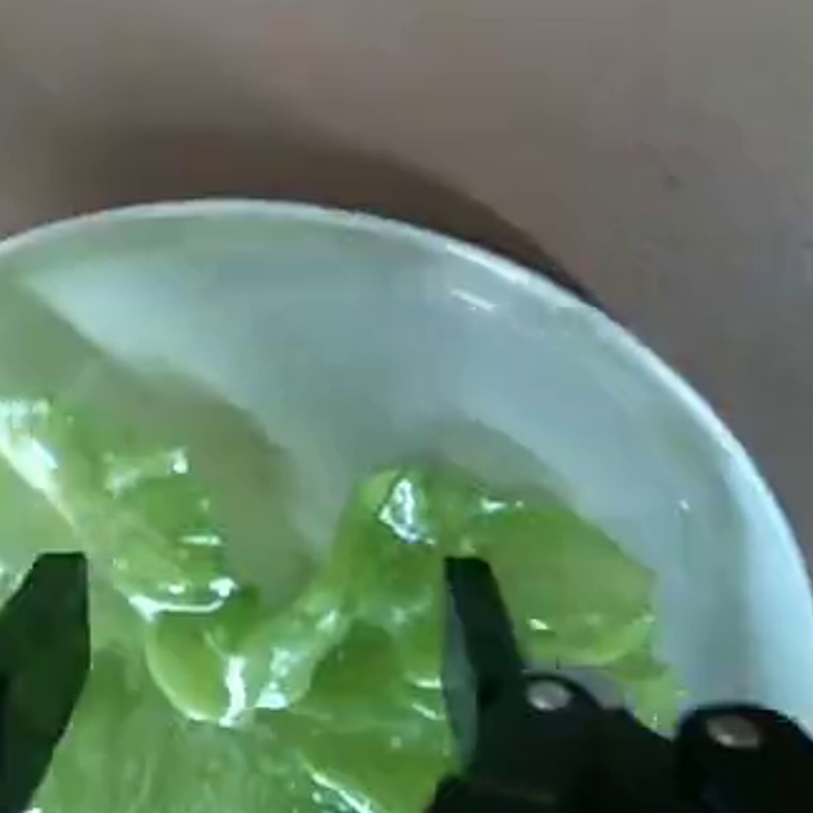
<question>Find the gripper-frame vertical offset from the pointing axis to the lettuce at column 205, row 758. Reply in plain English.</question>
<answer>The TCP, moving up or down in the end effector's frame to center on the lettuce at column 205, row 758, needs to go 3.5 cm down.</answer>
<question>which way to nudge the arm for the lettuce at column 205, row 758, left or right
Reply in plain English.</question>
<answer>Measured against the claw, the lettuce at column 205, row 758 lies left.</answer>
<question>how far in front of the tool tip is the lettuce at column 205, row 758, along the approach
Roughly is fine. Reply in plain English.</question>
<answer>Along where the gripper points, the separation between its tips and the lettuce at column 205, row 758 is 1 centimeter.</answer>
